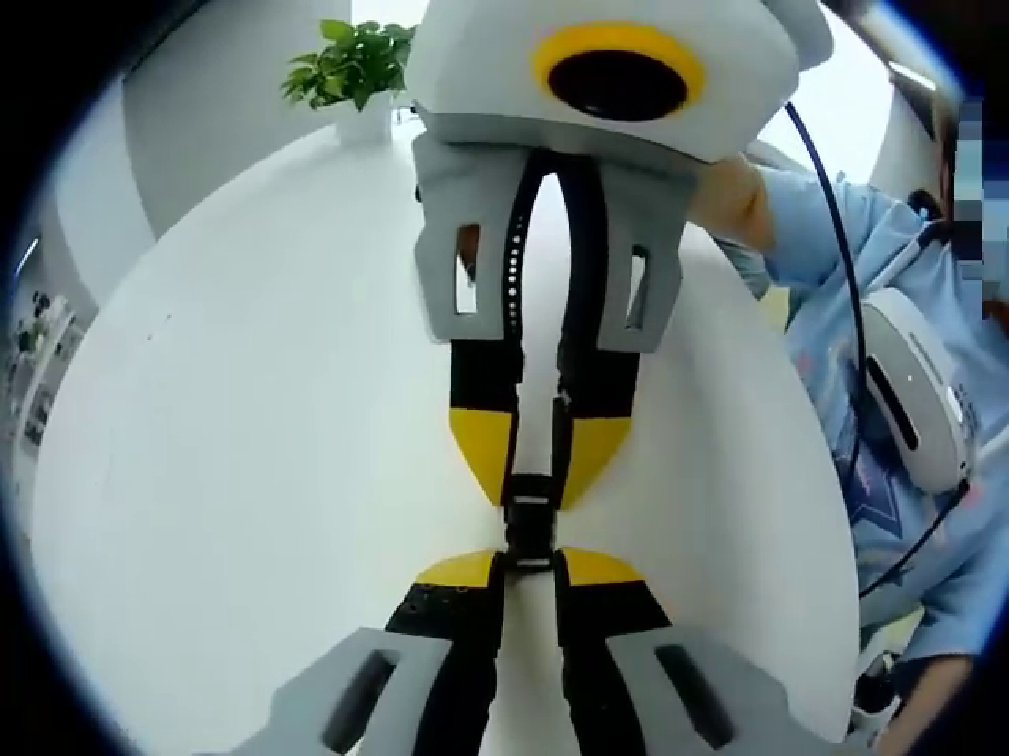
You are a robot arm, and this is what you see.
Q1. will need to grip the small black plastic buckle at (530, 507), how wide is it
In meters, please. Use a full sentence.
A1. From the image, the width of the small black plastic buckle at (530, 507) is estimated at 0.019 m.

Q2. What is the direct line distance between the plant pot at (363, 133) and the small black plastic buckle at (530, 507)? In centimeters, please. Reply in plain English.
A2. Straight-line distance, the plant pot at (363, 133) to the small black plastic buckle at (530, 507): 82.2 cm.

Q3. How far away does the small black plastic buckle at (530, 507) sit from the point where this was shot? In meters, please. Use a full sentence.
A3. The z-distance from the camera to the small black plastic buckle at (530, 507) is 0.131 m.

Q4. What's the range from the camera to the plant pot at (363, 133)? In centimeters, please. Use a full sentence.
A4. The plant pot at (363, 133) is at a depth of 51.0 cm.

